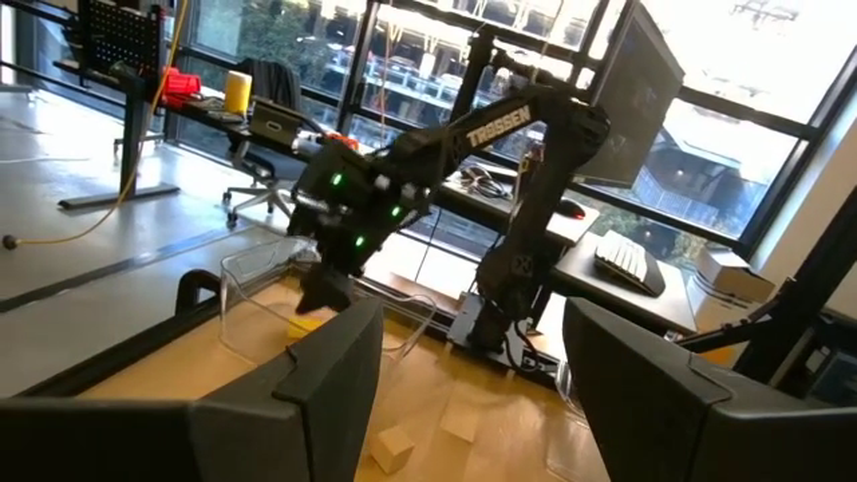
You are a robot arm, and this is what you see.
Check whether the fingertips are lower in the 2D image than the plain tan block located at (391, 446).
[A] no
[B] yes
[A]

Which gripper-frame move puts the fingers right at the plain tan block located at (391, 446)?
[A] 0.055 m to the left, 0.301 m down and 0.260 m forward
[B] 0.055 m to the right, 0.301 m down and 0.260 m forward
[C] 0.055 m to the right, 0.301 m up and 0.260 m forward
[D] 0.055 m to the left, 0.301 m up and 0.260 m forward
[A]

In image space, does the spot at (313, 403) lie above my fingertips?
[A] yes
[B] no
[B]

